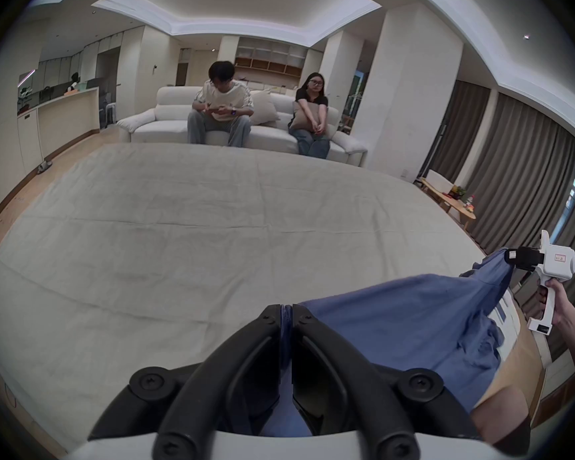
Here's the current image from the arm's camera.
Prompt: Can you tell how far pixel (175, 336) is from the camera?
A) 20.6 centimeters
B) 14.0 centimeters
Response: A

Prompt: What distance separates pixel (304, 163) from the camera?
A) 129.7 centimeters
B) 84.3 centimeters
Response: B

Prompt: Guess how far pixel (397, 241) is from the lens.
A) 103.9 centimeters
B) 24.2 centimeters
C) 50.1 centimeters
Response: C

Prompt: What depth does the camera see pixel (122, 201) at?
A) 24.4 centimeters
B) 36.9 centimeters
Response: B

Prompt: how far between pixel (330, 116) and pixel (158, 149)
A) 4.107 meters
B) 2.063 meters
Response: B

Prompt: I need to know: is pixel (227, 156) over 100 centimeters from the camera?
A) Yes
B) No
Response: B

